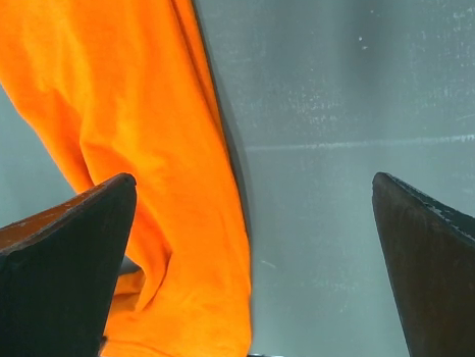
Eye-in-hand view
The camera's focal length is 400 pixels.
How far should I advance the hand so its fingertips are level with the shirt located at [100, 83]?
10.4cm.
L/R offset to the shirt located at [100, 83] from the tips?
Left: 9.9cm.
